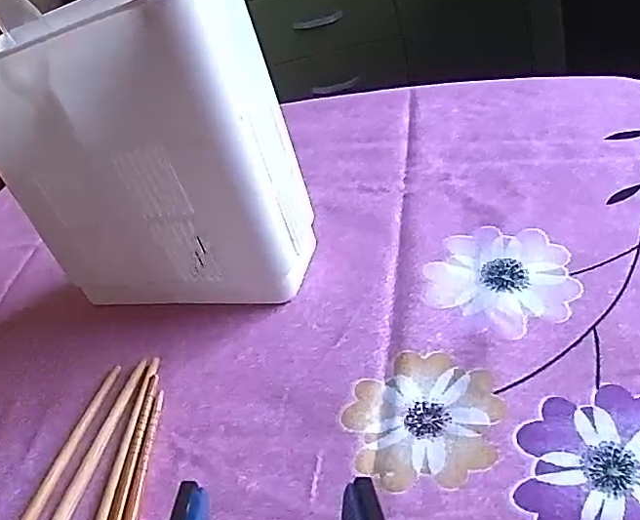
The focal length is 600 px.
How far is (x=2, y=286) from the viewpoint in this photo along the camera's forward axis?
0.383m

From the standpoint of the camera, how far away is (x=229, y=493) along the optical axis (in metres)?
0.214

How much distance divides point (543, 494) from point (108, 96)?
21.9 cm

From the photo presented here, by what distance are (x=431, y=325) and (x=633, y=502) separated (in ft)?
0.378

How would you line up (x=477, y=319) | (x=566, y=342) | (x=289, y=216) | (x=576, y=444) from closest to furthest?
(x=576, y=444)
(x=566, y=342)
(x=477, y=319)
(x=289, y=216)

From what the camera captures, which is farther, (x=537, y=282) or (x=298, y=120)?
(x=298, y=120)

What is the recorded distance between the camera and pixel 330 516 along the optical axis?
198 millimetres

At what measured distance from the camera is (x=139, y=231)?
0.276 meters

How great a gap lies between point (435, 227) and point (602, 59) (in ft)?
4.115

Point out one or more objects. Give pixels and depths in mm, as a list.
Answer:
- loose chopsticks (115, 484): 227 mm
- holder (166, 143): 235 mm
- pink flowered cloth (566, 397): 212 mm

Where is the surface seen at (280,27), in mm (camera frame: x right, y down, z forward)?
(-104, -693, 1691)

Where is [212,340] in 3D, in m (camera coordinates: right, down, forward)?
(-0.052, 0.038, 0.284)

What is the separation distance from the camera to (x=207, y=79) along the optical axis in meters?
0.215

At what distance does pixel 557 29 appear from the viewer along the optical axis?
1491 millimetres

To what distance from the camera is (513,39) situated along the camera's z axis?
1.739 m

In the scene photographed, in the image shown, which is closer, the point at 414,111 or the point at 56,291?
the point at 56,291

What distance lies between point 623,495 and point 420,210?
18.7 centimetres

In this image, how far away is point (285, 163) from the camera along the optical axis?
0.274 meters
